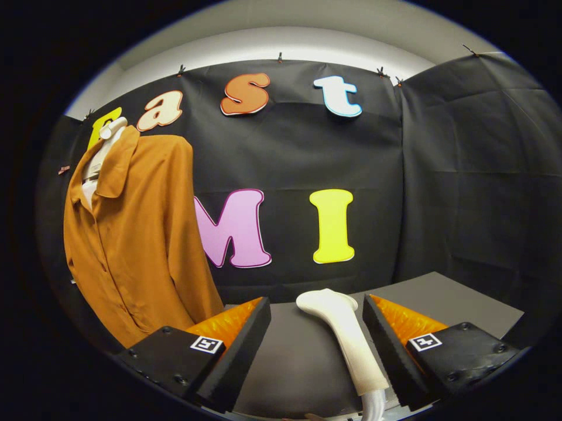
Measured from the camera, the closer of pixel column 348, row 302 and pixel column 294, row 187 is pixel column 348, row 302.
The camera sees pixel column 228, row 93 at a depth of 0.63 metres.
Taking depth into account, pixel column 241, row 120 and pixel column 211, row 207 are 0.39 metres apart.
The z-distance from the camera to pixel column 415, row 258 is 0.69 metres.
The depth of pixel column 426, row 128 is 0.60 metres.
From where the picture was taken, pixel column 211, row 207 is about 0.66 metres away.
